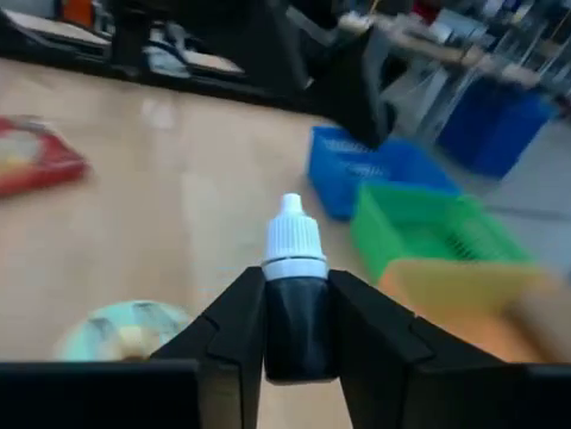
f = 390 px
depth of the surface at <541, 209>: 293.5 cm
the surface at <115, 347> range from camera: 20.5 cm
measured depth of the surface at <391, 201>: 40.7 cm
the surface at <49, 266> range from camera: 25.8 cm
nearest to cam (the surface at <92, 229>|the surface at <428, 411>): The surface at <428, 411>
depth to the surface at <284, 184>: 44.5 cm
